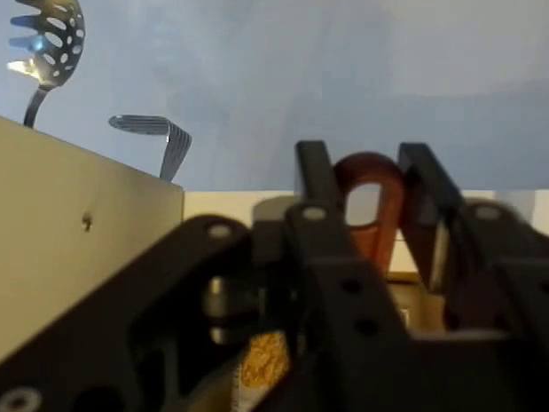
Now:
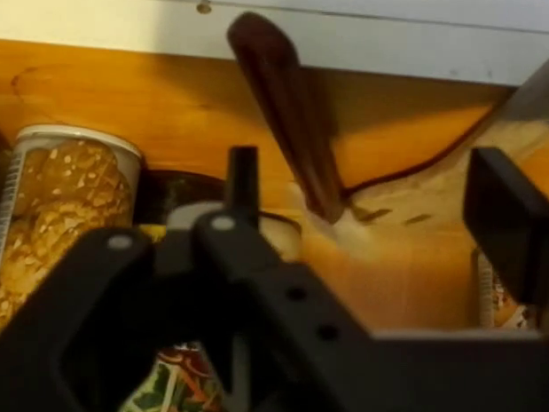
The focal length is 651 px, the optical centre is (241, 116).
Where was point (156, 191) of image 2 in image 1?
hidden
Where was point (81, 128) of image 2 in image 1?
hidden
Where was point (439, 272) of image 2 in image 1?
hidden
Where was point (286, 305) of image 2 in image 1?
on the gripper
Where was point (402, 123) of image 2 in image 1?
hidden
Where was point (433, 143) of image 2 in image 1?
hidden
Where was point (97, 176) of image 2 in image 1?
hidden
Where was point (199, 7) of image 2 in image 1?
hidden
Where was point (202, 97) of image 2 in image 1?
hidden
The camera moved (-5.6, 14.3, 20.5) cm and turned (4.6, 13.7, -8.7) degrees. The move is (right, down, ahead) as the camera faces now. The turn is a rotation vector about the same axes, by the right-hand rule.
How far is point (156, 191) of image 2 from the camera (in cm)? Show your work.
Same point in image 1: hidden, so can't triangulate
Depth by eye ≈ 29.8 cm
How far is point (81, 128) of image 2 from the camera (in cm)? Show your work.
Same point in image 1: hidden, so can't triangulate
Depth by eye ≈ 25.4 cm
